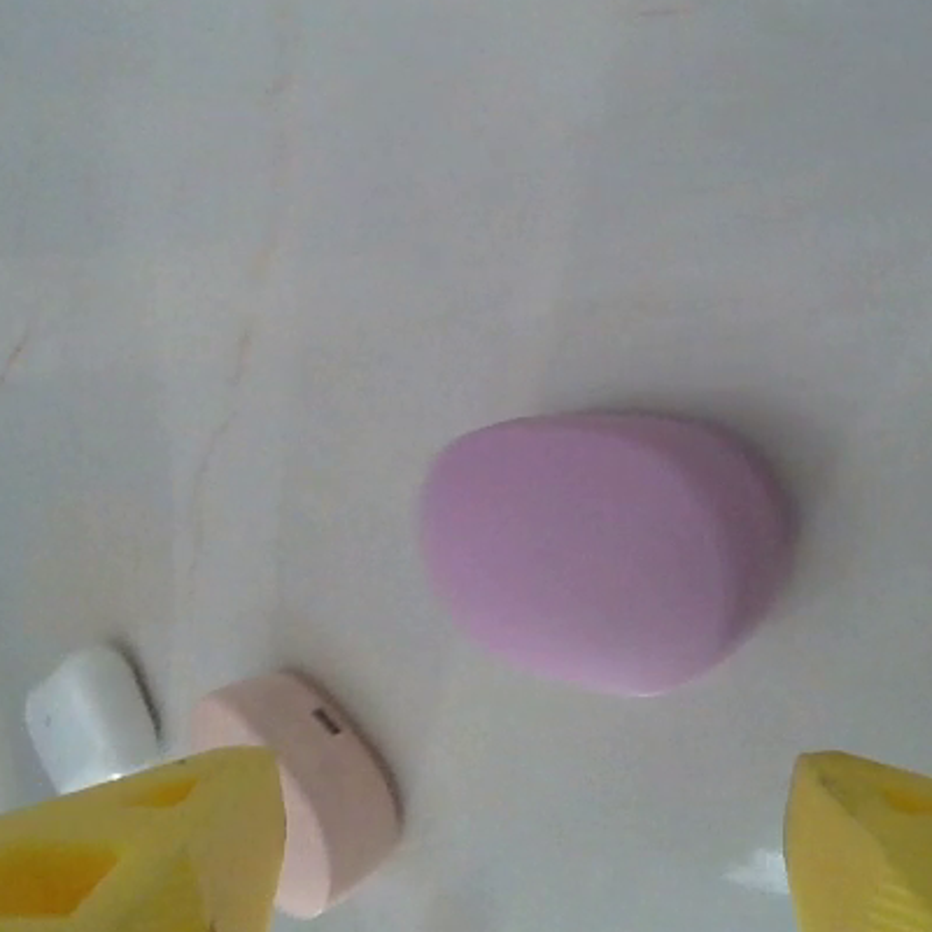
With respect to the gripper tips, the lateral displacement of the purple case at (609,546) is 1.1 cm to the right.
The gripper's remaining advance to be level with the purple case at (609,546) is 4.3 cm.
